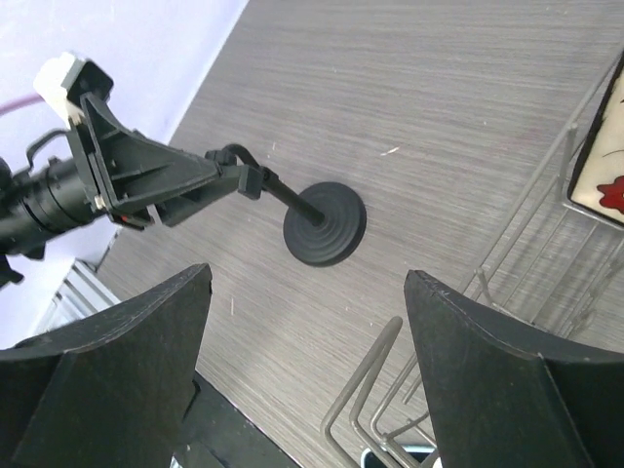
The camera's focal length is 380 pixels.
Input: Give me the depth of the stand at column 325, row 222. In inches, please.
Output: Approximately 18.5 inches
Input: I want to know how far pixel column 351, row 257 is from the camera. In inches, please.
Output: Approximately 18.1 inches
Input: The stand at column 325, row 222 and pixel column 467, row 17: distance? In inches, please.
Output: Approximately 12.8 inches
Input: Going by depth from the camera, is pixel column 70, row 357 the nearer one relative to pixel column 565, row 87? Answer yes or no.
Output: Yes
Input: How far into the scene is pixel column 525, row 87, counting from the camera? In inches, please.
Output: Approximately 16.7 inches
Input: Q: distance between pixel column 539, row 93 and pixel column 351, row 257? In inches, please.
Output: Approximately 10.9 inches
Input: If I'm looking through this camera, how far away is pixel column 539, row 93? In inches, please.
Output: Approximately 16.3 inches
Input: 38 inches — is pixel column 421, row 197 closer than that to the camera? Answer yes or no.
Output: Yes
